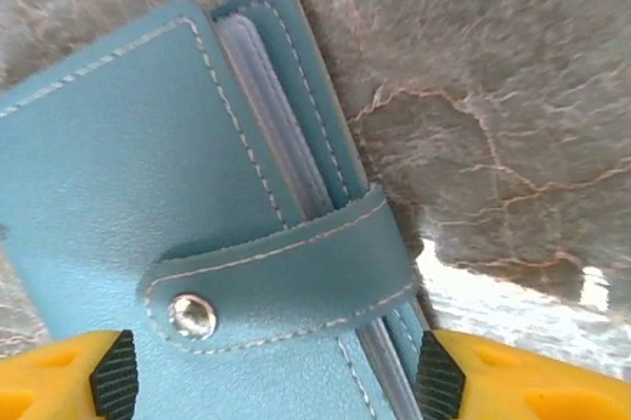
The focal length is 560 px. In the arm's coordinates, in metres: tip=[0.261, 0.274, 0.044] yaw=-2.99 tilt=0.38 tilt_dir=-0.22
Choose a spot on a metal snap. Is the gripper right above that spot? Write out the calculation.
Metal snap: pixel (191, 313)
Going straight down, the gripper lands at: (292, 326)
Gap right in the picture ≈ -0.018 m
Gap up in the picture ≈ 0.000 m
Picture right, in the arm's axes = (cos(yaw), sin(yaw)) = (cos(-2.99), sin(-2.99)) = (-0.989, -0.151)
Picture up, in the arm's axes = (-sin(yaw), cos(yaw)) = (0.151, -0.989)
Move = gap right · picture right + gap up · picture up = -0.018 · (-0.989, -0.151) + 0.000 · (0.151, -0.989) = (0.018, 0.003) m
Target = tip + move = (0.261, 0.274) + (0.018, 0.003) = (0.279, 0.277) m
Length of the move = √(0.018² + 0.003²) = 0.018 m
Lined up (within 0.02 m)? 0.018 < 0.02, so yes
